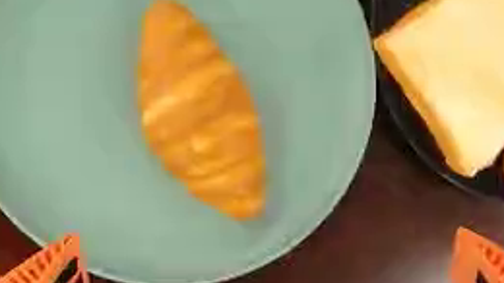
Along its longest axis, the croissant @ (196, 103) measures 0.12 meters.
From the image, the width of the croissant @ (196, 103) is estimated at 0.07 meters.
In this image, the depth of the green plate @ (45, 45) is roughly 0.28 meters.
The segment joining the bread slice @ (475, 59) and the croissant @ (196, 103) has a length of 0.19 meters.
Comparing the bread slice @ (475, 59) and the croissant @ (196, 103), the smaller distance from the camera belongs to the croissant.
